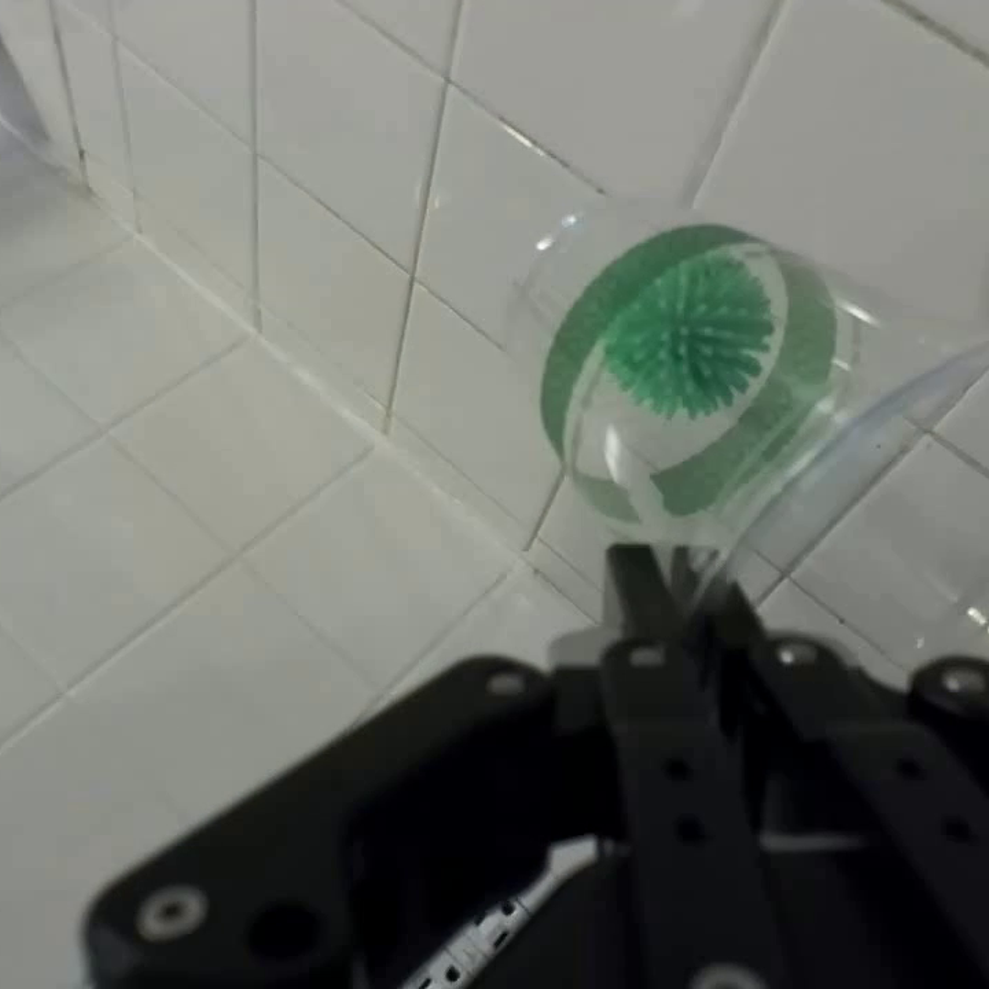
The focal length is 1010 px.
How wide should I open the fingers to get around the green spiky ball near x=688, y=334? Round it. 3 centimetres.
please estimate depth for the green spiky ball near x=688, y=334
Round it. 17 centimetres.
